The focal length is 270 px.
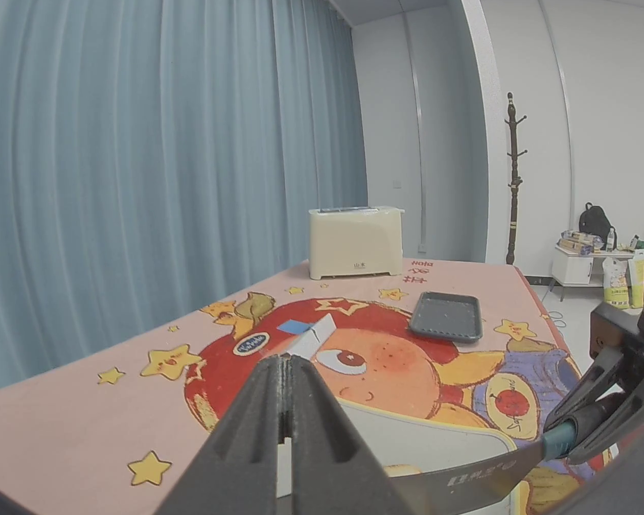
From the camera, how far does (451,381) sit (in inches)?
11.23

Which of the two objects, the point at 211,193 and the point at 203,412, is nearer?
the point at 203,412

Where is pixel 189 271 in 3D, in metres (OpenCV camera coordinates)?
(-0.542, 0.068, 1.014)

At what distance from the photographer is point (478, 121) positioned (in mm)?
1521

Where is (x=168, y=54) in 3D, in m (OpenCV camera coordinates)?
(-0.566, -0.777, 0.730)

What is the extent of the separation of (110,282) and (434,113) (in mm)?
2915

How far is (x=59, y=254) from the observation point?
0.53 m

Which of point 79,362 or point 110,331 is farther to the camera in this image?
point 110,331

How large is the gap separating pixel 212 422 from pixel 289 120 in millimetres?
1617

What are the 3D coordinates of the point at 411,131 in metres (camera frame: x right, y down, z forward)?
(0.958, -1.260, 2.526)

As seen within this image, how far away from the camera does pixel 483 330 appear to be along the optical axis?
38.2 cm

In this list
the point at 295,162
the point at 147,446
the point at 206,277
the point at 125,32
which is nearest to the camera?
the point at 147,446

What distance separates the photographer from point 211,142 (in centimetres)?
98.4

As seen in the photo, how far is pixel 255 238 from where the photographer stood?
1.34 meters

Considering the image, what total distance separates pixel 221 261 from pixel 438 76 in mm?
2699

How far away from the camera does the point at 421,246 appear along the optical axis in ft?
9.16

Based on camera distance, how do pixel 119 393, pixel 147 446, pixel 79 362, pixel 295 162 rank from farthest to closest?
pixel 295 162 → pixel 79 362 → pixel 119 393 → pixel 147 446

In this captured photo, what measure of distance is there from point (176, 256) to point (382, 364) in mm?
867

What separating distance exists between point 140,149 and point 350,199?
6.360ft

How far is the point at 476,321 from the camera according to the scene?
398 mm

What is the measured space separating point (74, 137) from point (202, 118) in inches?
20.50

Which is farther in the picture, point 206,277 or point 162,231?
point 206,277

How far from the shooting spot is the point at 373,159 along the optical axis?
9.074ft
